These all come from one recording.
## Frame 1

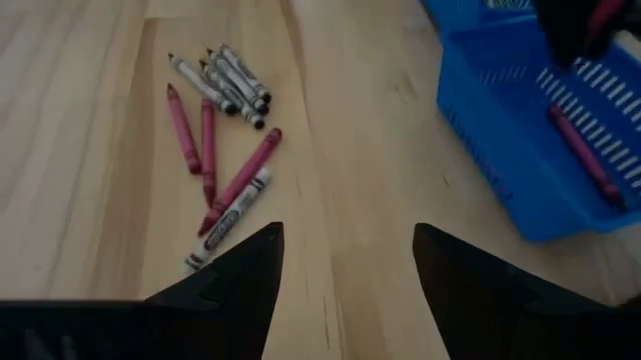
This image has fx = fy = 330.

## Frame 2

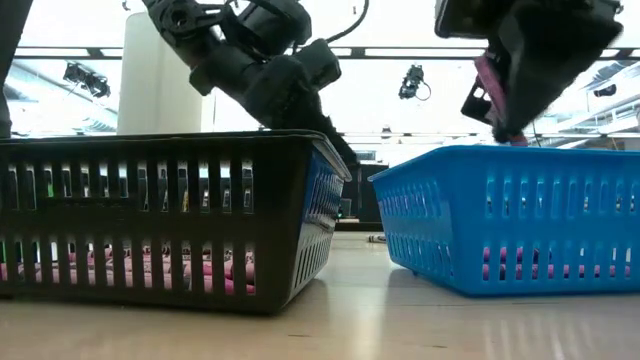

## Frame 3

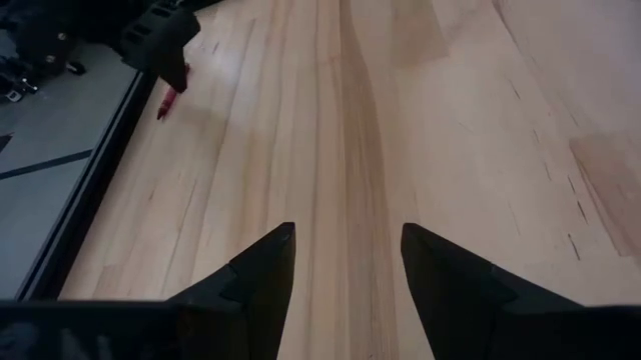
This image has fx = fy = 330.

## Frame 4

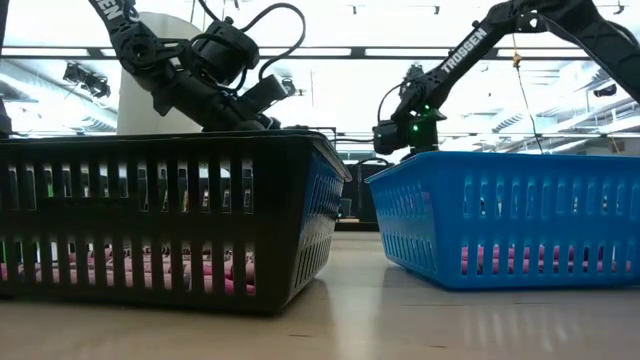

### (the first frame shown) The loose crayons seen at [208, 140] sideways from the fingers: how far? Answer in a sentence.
To line the gripper up with the loose crayons seen at [208, 140], it needs to move 91 mm left.

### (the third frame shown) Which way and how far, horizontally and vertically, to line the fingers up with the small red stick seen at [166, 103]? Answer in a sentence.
For the TCP to aim directly at the small red stick seen at [166, 103], the required in-plane correction is 192 mm left and 14 mm up.

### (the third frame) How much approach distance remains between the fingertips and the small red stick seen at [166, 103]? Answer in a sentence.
Along the tool axis, the small red stick seen at [166, 103] sits beyond the tool tip by 286 mm.

